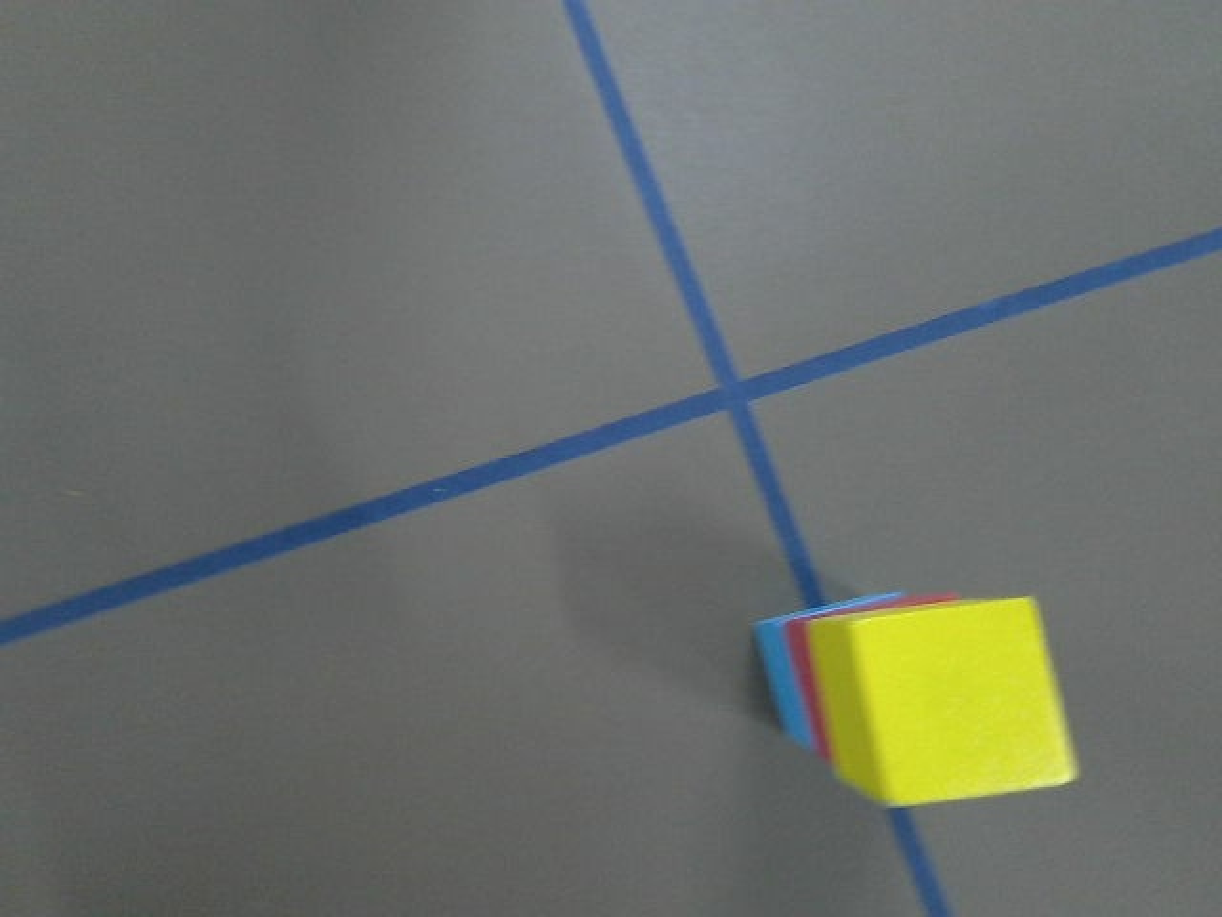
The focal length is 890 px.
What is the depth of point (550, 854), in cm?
36.1
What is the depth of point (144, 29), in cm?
41.1
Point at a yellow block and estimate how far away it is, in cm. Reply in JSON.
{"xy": [940, 696], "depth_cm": 23.6}
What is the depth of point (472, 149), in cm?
40.6
